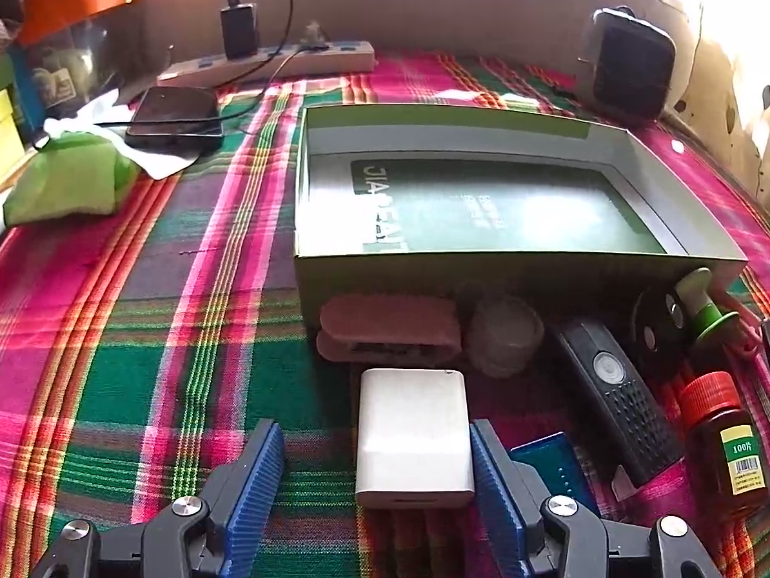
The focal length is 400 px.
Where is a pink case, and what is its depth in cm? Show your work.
Location: (389, 329)
Endpoints: (320, 328), (461, 331)
Span in the image = √((461 - 320)² + (331 - 328)²) = 141 px
Actual span ≈ 4.7 cm
Depth = focal length · actual span / span in the image = 400 · 4.7 / 141 = 13.3 cm
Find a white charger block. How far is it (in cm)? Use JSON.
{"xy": [414, 439], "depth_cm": 10.7}
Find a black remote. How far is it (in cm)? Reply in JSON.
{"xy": [614, 397], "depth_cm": 11.2}
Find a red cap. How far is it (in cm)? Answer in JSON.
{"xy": [709, 399], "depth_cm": 10.8}
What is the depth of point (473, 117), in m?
0.23
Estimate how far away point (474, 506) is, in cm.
11.2
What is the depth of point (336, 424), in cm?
13.0
